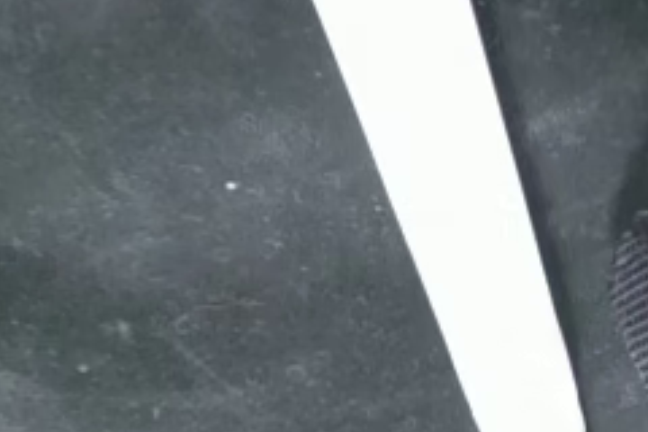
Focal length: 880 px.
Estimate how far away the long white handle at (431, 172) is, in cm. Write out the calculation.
True size ≈ 1.7 cm
Edge pixels: (384, 188), (512, 145)
Size in pixels = √((512 − 384)² + (188 − 145)²) = 135 px
Depth = focal length × true size ÷ size in pixels = 880 × 1.7 ÷ 135 = 11.1 cm
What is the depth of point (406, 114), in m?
0.106
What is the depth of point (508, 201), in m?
0.116
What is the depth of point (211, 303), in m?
0.121
